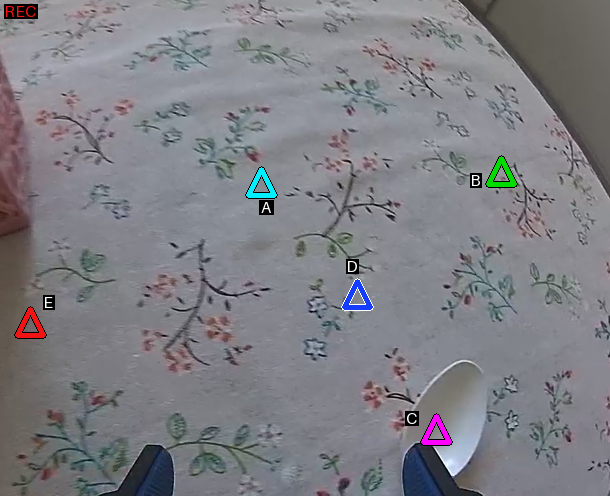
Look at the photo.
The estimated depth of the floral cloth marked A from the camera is 20.5 centimeters.
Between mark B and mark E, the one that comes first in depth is mark E.
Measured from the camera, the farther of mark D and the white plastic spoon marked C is mark D.
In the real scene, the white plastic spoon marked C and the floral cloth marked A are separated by 13.6 centimeters, point to point.
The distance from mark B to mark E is 26.8 centimeters.
